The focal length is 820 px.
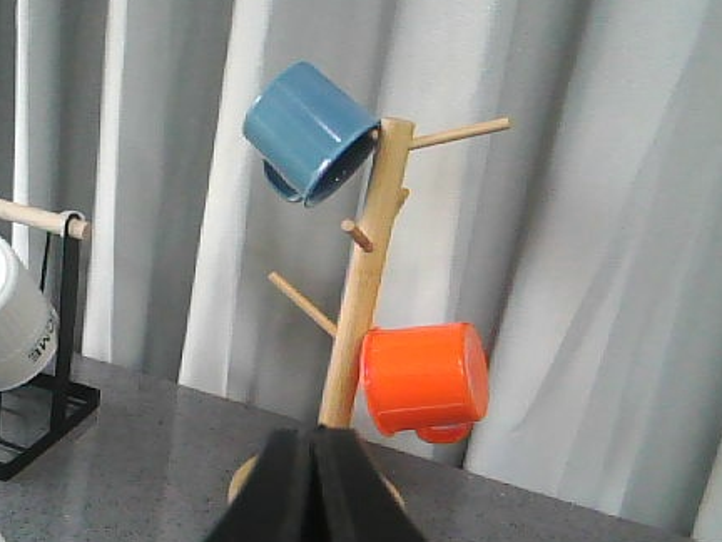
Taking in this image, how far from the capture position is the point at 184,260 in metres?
0.759

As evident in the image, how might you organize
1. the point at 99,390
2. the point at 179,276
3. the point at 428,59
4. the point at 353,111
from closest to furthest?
the point at 353,111 → the point at 428,59 → the point at 99,390 → the point at 179,276

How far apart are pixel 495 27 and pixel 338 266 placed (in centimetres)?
23.1

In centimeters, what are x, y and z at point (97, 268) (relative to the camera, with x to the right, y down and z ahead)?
(-24.2, -0.2, 74.4)

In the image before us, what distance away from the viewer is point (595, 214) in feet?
2.029

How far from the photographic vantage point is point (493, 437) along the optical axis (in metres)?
0.695

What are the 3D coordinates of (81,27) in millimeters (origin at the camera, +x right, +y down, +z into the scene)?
(-242, -210, 705)

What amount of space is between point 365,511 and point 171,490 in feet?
1.784

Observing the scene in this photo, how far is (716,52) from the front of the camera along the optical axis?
0.579 metres

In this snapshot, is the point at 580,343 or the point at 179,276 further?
the point at 179,276

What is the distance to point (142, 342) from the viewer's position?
77.9 centimetres

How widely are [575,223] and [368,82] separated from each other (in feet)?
0.661

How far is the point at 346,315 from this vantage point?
0.575 m

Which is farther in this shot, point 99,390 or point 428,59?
point 99,390

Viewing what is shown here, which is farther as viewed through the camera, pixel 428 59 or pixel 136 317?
pixel 136 317

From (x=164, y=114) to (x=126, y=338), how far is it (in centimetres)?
21.4

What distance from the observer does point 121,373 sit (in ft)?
2.451

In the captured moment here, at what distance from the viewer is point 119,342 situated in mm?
766

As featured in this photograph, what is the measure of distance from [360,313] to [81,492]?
0.234 meters

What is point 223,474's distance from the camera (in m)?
0.627

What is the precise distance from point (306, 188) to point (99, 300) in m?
0.318

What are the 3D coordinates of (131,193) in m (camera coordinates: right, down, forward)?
(-0.203, -0.069, 0.720)

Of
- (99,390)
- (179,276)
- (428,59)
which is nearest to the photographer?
(428,59)
